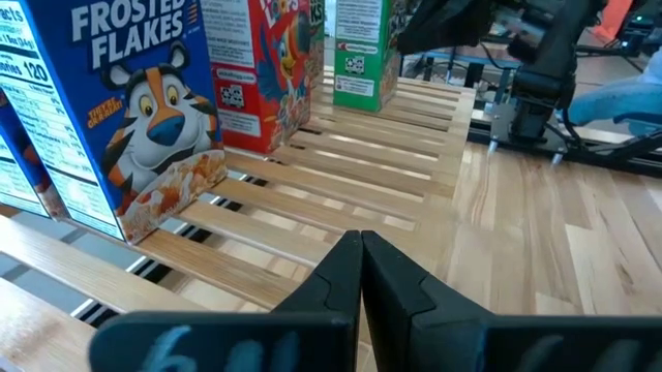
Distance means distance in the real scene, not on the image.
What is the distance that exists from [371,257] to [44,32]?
12.1cm

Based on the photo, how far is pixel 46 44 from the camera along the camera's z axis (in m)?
0.104

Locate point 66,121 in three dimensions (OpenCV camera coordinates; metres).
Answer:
(-0.096, -0.024, 0.120)

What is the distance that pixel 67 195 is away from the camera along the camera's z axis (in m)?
0.153

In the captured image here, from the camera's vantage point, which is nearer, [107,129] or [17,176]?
[107,129]

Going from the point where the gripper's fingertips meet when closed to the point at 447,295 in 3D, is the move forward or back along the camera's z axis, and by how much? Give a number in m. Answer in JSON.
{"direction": "back", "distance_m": 0.045}

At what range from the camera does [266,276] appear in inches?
5.70

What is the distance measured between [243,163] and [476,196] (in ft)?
1.283

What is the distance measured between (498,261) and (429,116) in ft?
0.663

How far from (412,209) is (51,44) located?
16.8 cm

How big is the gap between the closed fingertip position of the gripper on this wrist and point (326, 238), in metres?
0.065

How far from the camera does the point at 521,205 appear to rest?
0.485m

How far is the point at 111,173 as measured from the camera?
0.442ft

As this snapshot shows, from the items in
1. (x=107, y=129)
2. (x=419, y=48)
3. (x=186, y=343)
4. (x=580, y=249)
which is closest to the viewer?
(x=186, y=343)

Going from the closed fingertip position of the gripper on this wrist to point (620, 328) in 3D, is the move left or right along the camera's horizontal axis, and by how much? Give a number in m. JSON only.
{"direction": "right", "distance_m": 0.020}

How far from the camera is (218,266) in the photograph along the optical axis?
149 millimetres

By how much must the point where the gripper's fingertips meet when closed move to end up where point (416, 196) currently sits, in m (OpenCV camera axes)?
(0.040, -0.014, 0.093)

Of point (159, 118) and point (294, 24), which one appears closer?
point (159, 118)

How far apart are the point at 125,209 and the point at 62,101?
5.0 cm

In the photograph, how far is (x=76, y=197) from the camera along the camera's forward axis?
0.150 meters

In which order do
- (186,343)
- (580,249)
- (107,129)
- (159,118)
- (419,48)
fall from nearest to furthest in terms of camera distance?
(186,343), (107,129), (159,118), (419,48), (580,249)

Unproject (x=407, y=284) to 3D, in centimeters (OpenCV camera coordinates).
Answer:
(1.5, 2.0, 6.9)

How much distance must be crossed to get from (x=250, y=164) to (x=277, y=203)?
4.6cm

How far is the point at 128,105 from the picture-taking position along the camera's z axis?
0.440 feet

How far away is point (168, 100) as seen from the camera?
15.1 cm

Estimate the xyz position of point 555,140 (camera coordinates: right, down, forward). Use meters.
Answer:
(0.407, -0.089, 0.607)
